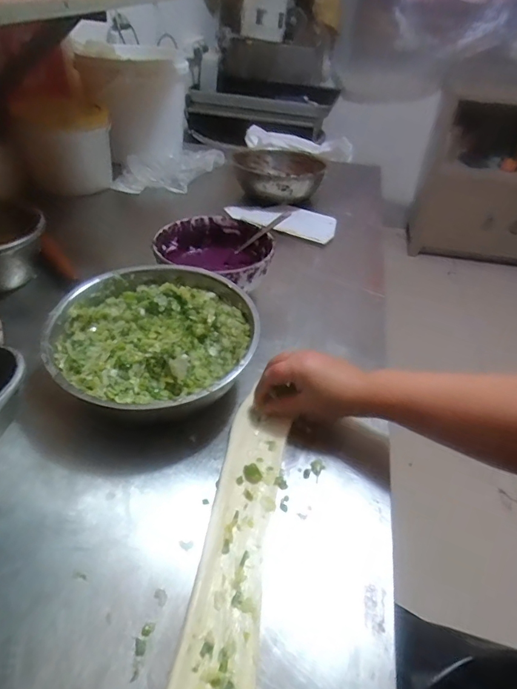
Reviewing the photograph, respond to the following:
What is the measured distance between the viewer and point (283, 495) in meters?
0.439

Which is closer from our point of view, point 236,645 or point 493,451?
point 236,645

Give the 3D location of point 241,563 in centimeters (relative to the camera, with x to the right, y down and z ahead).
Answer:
(-1.5, 19.0, 38.4)

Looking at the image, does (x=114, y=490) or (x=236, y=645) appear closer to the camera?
(x=236, y=645)

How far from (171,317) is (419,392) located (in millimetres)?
312

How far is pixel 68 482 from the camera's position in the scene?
44.2 cm

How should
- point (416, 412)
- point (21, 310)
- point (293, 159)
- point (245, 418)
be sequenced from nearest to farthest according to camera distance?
point (416, 412) < point (245, 418) < point (21, 310) < point (293, 159)

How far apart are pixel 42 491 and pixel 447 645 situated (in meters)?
0.402

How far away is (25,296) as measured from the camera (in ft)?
2.270

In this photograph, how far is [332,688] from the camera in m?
0.320

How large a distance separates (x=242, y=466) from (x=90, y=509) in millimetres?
151

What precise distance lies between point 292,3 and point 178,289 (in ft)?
6.553

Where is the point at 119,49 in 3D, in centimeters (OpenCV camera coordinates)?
(-38.8, -82.0, 124.6)

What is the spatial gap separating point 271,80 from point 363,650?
2.456 metres

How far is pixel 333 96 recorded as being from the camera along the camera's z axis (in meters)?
2.231

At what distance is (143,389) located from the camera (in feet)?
1.622

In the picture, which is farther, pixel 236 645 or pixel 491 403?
pixel 491 403

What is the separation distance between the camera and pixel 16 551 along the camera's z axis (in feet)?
1.256

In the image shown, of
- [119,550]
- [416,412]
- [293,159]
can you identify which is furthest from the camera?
[293,159]

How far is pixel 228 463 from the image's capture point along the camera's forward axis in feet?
1.517

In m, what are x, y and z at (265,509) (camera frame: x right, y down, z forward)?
(0.007, 0.158, 0.424)

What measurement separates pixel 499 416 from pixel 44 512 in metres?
0.427

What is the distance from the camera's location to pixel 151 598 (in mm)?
361
